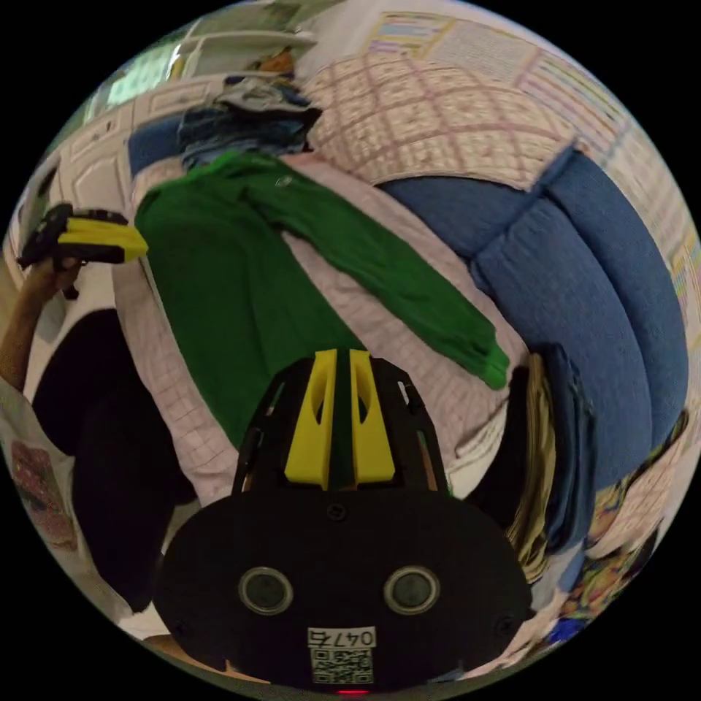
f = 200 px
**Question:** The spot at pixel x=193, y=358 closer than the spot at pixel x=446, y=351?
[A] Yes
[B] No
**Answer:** A

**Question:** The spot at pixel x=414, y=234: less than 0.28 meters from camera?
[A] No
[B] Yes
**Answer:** A

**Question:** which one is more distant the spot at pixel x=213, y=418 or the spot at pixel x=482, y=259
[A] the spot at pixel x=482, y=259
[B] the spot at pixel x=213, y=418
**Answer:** A

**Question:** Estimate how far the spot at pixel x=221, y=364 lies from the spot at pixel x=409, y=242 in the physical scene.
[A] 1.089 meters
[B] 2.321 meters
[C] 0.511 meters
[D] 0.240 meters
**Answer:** C

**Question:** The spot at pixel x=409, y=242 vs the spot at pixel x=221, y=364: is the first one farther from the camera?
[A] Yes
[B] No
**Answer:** A

